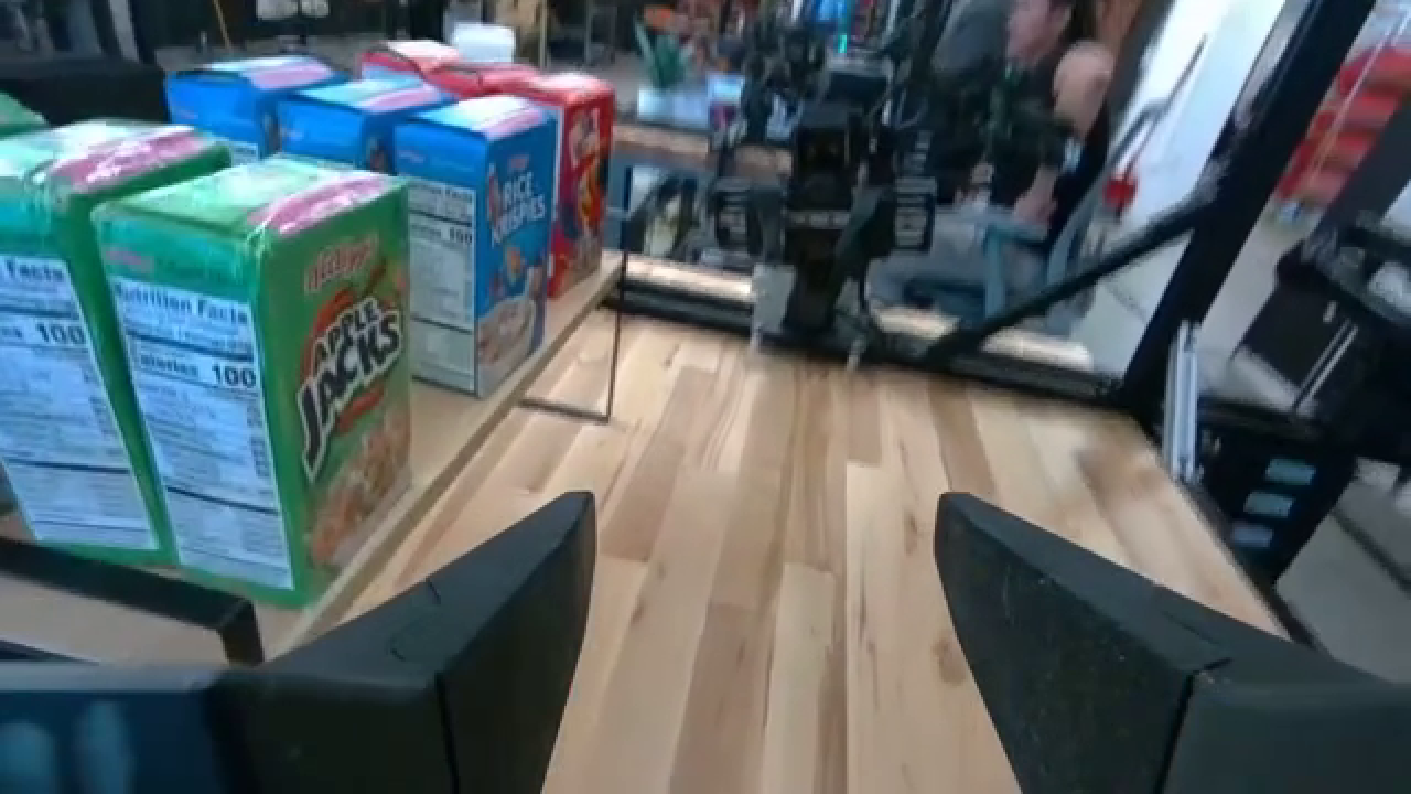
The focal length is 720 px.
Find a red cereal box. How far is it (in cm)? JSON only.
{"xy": [419, 56], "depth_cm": 41.7}
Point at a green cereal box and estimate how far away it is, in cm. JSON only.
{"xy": [252, 252], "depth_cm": 16.7}
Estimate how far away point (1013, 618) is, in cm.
8.4
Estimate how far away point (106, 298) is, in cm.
18.1
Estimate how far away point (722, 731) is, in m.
0.375
